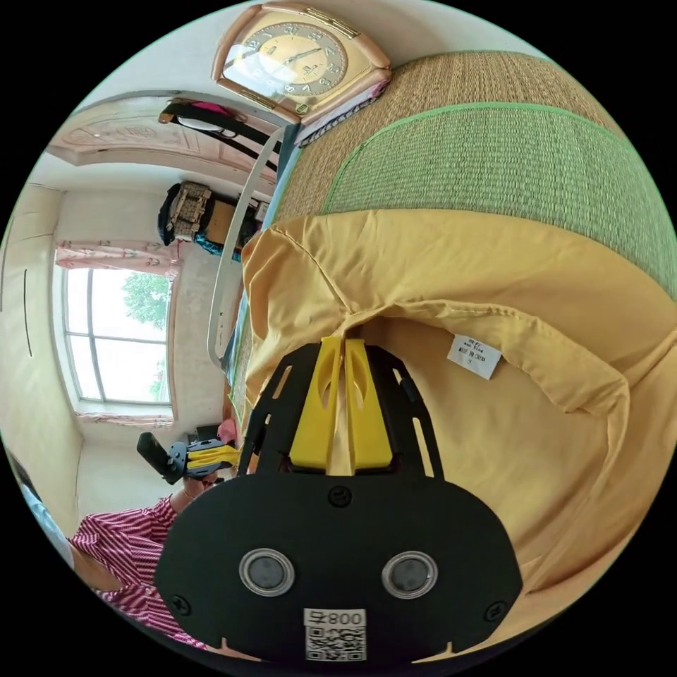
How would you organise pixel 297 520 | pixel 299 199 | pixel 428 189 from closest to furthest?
pixel 297 520 → pixel 428 189 → pixel 299 199

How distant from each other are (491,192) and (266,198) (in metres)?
1.979

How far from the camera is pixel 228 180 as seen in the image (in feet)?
3.794

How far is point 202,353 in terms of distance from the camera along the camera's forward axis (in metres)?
2.649

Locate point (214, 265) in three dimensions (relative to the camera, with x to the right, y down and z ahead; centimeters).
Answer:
(-171.5, -106.3, 223.6)

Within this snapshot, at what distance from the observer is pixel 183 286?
2118mm

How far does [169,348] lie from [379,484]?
11.316 feet

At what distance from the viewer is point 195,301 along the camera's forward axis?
230.0cm

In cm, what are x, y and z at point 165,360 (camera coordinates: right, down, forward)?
(-283.9, 24.8, 245.6)

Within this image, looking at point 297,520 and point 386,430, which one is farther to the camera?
point 386,430

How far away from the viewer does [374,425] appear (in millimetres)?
71

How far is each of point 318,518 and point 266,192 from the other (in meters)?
2.007

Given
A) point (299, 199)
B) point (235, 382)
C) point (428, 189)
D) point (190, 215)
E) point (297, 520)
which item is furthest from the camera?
point (190, 215)

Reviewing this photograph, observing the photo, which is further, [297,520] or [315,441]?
[315,441]

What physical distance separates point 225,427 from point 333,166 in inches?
141.47

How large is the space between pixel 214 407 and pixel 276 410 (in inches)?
154.69

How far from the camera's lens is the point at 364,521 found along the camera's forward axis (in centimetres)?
3.9

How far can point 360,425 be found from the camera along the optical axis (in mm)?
71

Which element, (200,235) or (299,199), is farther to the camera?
(200,235)

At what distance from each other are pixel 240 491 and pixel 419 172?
0.305 meters

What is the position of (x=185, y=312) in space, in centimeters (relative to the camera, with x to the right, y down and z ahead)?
(-218.8, -45.7, 227.4)

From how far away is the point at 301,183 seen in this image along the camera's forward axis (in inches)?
16.21

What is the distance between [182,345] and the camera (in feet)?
7.937
